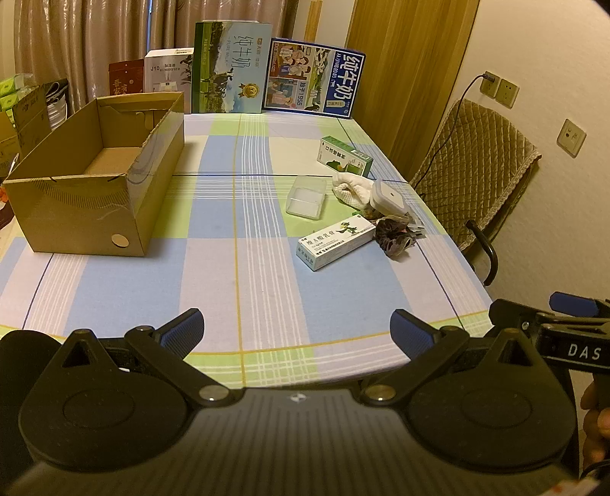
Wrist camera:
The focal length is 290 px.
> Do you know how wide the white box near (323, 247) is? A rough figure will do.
Something like 5 cm.
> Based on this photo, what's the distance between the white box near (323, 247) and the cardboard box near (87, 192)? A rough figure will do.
I'd say 31 cm.
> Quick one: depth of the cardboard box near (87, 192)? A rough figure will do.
About 26 cm from the camera.
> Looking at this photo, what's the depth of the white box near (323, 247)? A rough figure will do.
Close to 38 cm.
